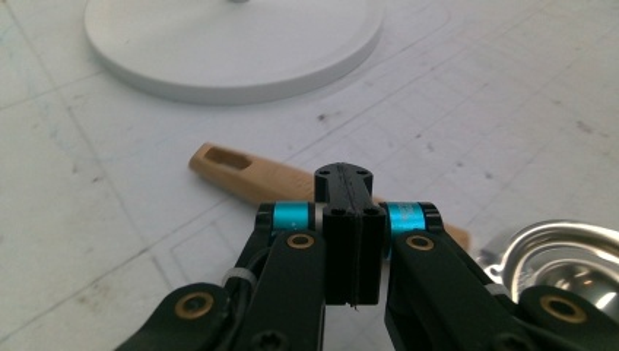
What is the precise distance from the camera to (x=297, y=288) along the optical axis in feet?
0.18

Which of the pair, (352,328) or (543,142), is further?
(543,142)

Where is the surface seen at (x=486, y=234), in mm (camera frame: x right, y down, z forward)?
(76, 26, 134)

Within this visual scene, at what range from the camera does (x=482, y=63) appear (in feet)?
0.67

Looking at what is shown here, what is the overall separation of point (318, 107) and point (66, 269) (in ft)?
0.44

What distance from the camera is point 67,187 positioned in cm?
13.9

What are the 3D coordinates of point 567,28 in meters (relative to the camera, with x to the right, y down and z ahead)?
(0.196, -0.110, 0.237)

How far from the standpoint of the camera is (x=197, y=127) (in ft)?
0.54

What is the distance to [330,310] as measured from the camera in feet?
0.37

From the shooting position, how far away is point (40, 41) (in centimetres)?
20.6

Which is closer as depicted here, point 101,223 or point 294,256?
point 294,256

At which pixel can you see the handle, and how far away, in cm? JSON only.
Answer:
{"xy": [243, 171], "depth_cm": 13.8}

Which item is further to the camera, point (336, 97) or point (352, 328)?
point (336, 97)

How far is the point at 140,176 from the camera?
14.5 cm

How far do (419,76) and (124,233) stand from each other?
0.18 metres

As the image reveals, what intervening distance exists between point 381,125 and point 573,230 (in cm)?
9.3

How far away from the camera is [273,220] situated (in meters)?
0.08

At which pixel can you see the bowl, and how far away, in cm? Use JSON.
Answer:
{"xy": [564, 253], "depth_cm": 12.2}

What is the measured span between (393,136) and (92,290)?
146 mm
